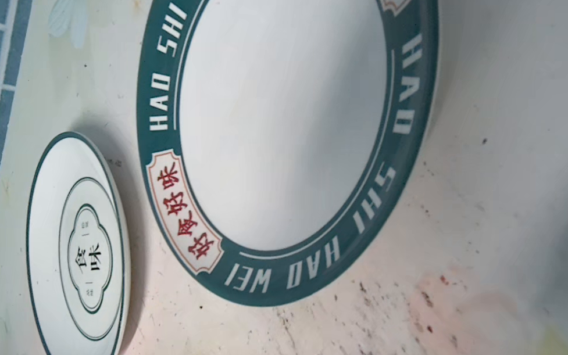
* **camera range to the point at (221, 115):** 22.1 cm
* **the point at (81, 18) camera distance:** 35.4 cm
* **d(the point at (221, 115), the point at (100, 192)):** 14.2 cm
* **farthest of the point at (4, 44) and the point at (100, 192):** the point at (4, 44)
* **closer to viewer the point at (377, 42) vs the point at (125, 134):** the point at (377, 42)
